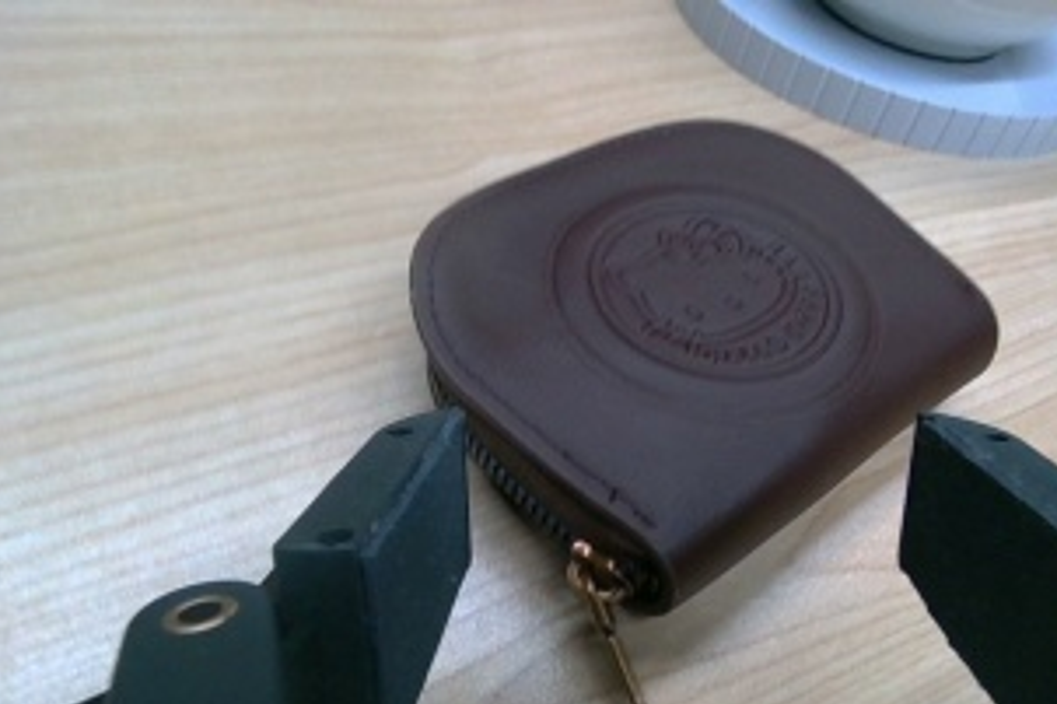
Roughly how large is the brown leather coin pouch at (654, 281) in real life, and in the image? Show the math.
True size: about 8.3 cm
Edges: (560, 161), (821, 494)
Apparent size = sqrt((821 - 560)^2 + (494 - 161)^2) = 423 px
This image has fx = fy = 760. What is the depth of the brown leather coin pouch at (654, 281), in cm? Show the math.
Depth = focal length * true size / apparent size = 760 * 8.3 / 423 = 14.9 cm
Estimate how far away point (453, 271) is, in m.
0.13
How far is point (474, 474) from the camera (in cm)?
14.3
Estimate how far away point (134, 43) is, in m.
0.20
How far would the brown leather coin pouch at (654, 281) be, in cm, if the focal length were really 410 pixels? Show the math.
Depth = focal length * true size / apparent size = 410 * 8.3 / 423 = 8.0 cm
